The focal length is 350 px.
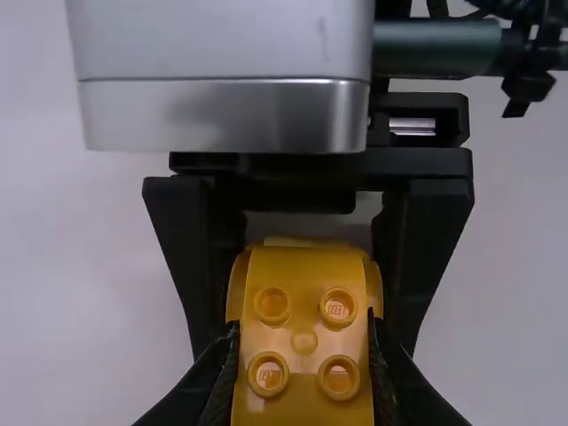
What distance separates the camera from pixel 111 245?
172mm

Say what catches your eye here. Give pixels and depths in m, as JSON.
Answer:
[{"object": "studded yellow block", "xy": [304, 337], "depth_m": 0.087}]

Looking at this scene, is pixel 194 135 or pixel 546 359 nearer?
pixel 194 135

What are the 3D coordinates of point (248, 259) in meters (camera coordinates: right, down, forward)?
(-0.013, 0.013, 0.108)

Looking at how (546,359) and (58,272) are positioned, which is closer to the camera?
(546,359)

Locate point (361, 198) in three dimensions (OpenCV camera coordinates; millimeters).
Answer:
(37, -10, 183)

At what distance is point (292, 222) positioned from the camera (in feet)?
0.577

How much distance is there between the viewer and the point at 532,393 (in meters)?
0.135

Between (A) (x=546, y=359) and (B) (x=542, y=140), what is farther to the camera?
(B) (x=542, y=140)

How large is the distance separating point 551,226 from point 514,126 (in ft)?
0.228

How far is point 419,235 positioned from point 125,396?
12.8cm

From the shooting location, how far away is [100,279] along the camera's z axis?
162 mm

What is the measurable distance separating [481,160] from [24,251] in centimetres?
24.7

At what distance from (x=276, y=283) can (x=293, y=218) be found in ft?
0.280

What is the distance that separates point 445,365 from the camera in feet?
0.463

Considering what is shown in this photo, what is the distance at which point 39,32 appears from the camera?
0.267 meters

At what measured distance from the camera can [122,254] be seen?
16.9 centimetres

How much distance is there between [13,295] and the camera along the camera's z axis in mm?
159
